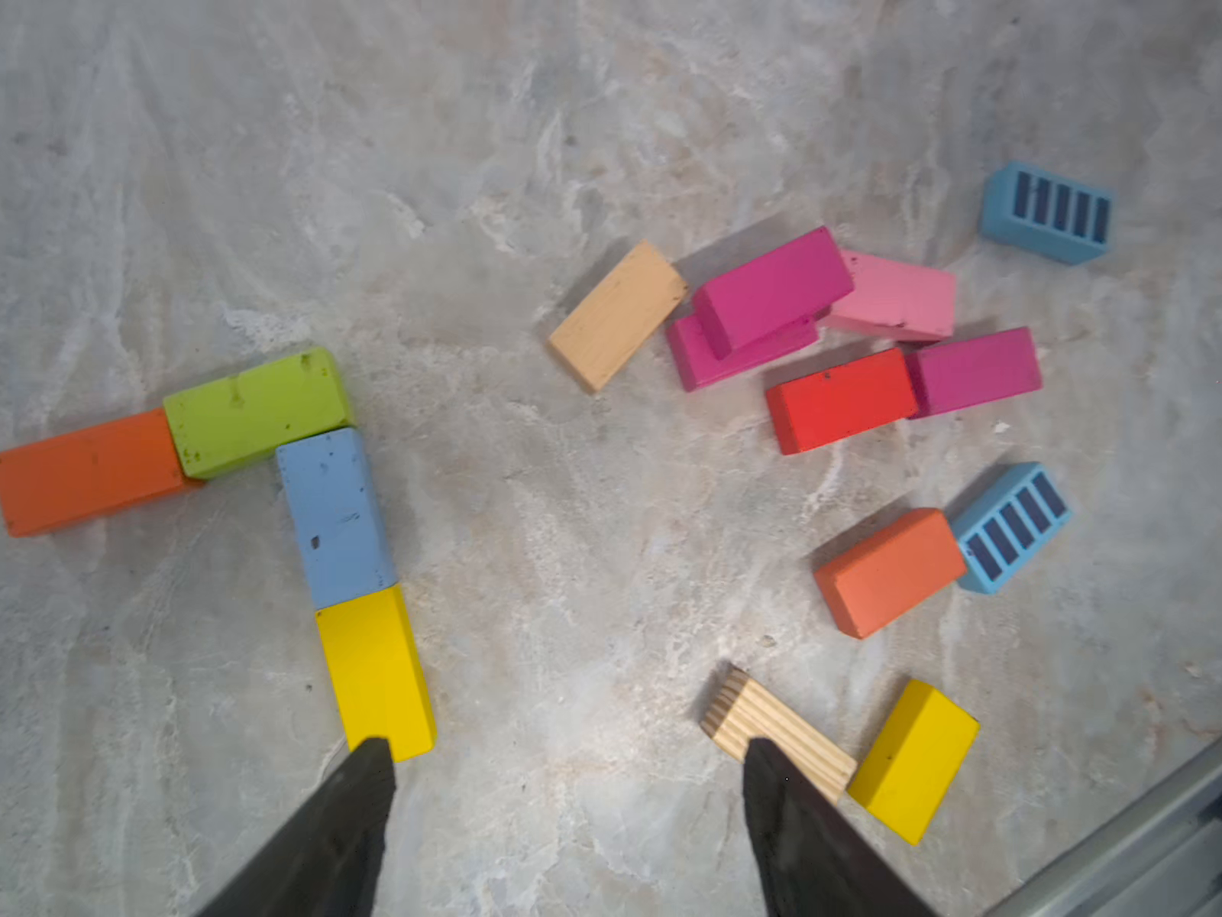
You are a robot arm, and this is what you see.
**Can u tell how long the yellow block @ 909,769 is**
5.7 cm

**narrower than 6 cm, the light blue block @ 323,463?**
yes

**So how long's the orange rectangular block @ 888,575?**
6.4 cm

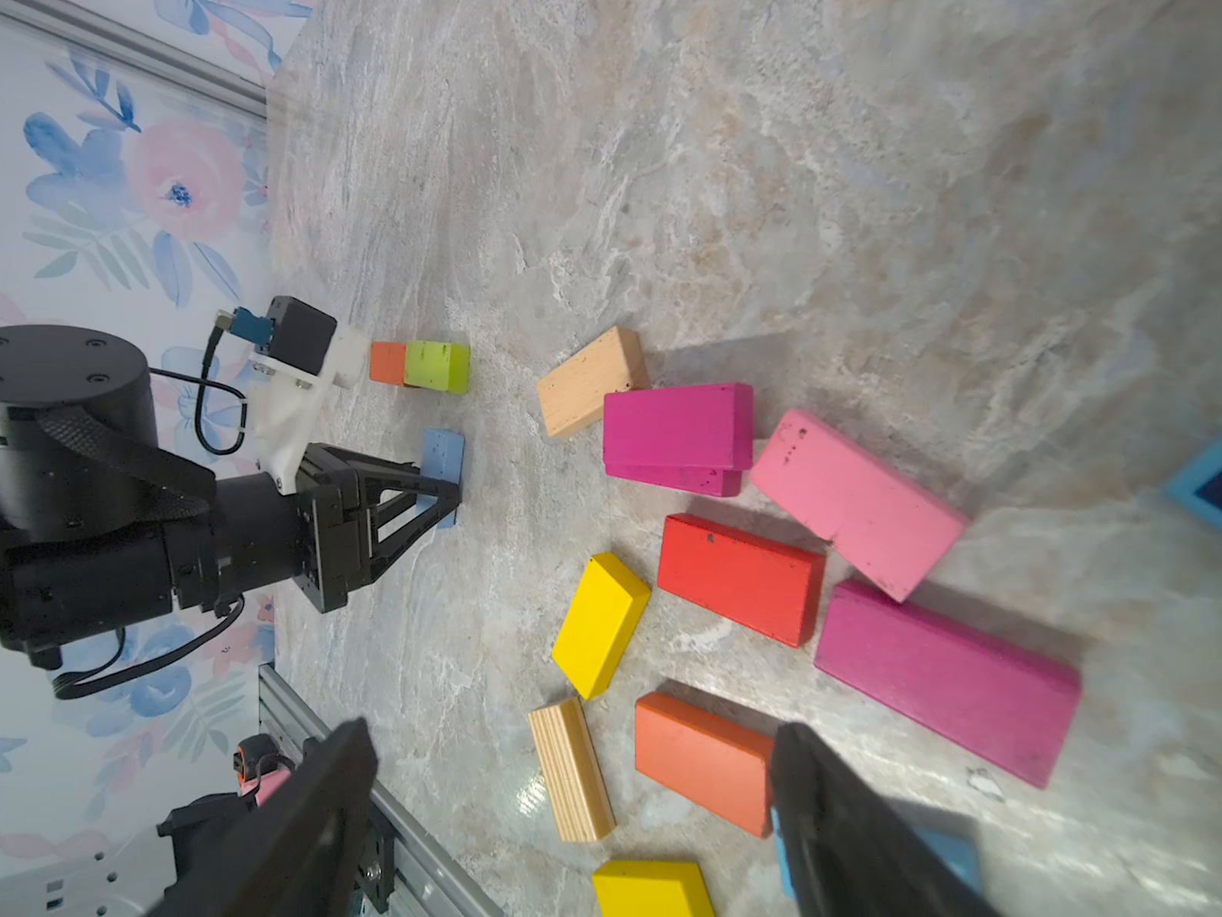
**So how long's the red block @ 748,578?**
6.2 cm

